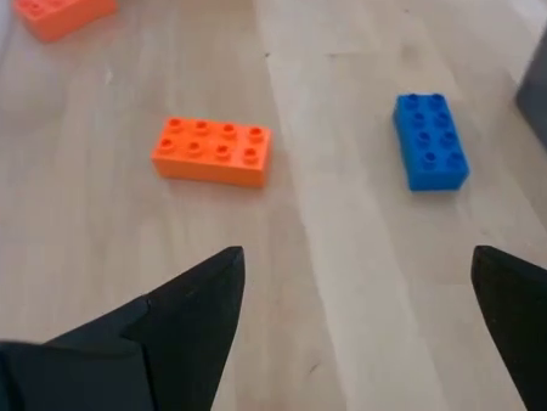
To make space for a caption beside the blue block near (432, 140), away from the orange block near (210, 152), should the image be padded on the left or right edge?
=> right
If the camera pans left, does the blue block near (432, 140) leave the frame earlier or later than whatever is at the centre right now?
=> earlier
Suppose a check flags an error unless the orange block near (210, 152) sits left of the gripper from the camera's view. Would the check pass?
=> yes
